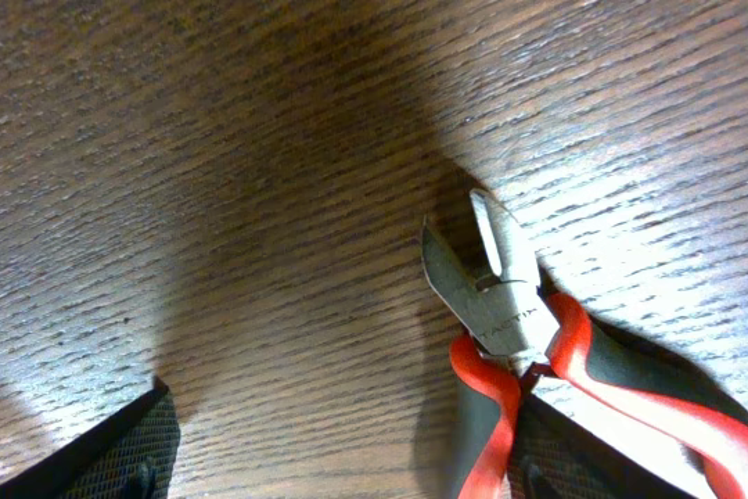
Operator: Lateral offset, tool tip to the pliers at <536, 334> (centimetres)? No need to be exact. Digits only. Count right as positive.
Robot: +3
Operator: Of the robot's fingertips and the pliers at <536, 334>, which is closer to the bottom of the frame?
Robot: the robot's fingertips
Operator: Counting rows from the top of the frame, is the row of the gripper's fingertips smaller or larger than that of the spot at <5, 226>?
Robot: larger
